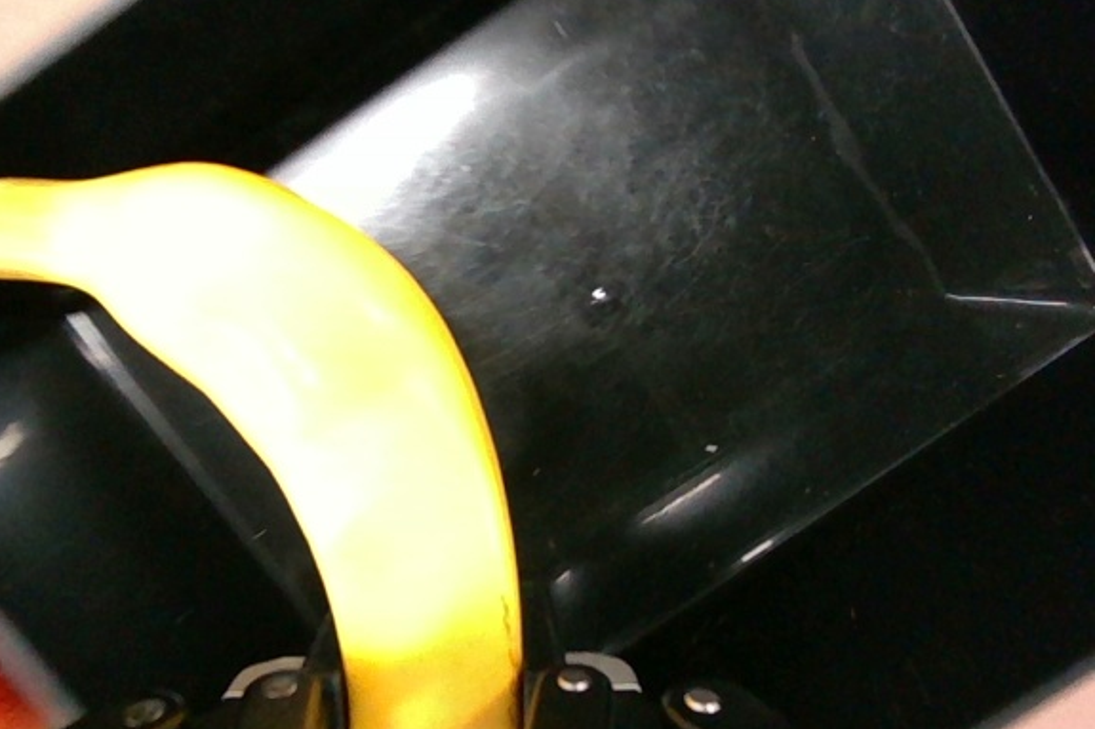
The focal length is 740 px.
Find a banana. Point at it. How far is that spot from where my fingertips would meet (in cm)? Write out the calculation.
Where the fingertips would meet: at (445, 625), depth: about 16.4 cm
Banana: at (254, 292), depth: about 11.2 cm
Forward = object depth - fingertip depth = 11.2 - 16.4 = -5.2 cm
Right of the fingertips: about -2.6 cm
Down from the fingertips: about -7.1 cm
Total distance = sqrt(forward^2 + right^2 + down^2) = sqrt((-5.2)^2 + (-2.6)^2 + (-7.1)^2) = 9.2 cm
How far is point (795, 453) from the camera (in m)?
0.261
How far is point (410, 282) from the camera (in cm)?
11.9
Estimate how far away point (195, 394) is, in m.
0.252
